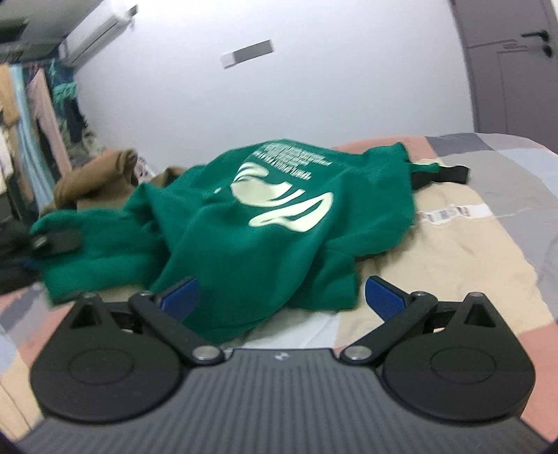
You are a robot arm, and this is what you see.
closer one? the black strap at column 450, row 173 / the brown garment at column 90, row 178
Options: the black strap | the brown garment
the black strap

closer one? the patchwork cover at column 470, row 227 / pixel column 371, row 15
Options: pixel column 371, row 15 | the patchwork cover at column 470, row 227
the patchwork cover at column 470, row 227

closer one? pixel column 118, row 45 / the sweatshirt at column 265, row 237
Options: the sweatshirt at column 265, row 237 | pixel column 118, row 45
the sweatshirt at column 265, row 237

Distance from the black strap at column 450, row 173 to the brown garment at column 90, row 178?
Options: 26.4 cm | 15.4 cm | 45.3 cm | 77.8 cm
77.8 cm

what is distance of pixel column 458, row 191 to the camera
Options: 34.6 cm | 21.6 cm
34.6 cm

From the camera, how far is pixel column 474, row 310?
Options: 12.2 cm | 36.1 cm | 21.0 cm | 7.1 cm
7.1 cm

